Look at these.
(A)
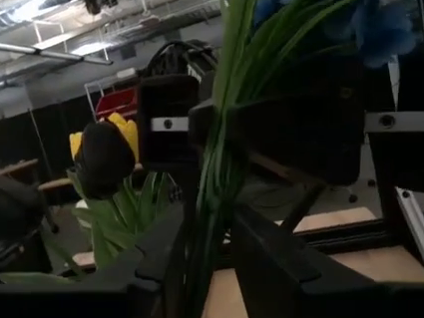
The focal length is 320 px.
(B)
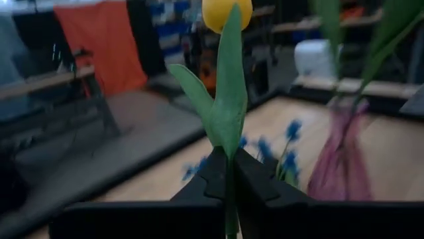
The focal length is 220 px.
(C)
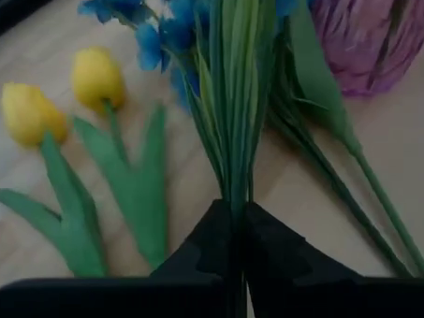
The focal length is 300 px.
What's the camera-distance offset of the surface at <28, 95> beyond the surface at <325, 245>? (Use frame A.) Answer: 12.5 feet
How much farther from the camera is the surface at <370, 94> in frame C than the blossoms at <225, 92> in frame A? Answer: 0.2 feet
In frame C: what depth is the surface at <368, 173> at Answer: 0.5 feet
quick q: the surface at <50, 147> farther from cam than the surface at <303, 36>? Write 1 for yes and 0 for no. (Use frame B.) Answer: 0
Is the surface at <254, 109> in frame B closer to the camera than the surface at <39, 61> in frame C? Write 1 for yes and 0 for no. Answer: 0
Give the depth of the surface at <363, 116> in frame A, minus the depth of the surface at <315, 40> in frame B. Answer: -8.9 feet
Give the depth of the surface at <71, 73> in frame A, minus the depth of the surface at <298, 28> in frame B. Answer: 5.9 feet
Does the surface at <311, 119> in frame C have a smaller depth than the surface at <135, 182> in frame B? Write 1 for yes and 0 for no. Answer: 1
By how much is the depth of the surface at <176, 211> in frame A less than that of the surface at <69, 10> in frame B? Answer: 10.7 feet
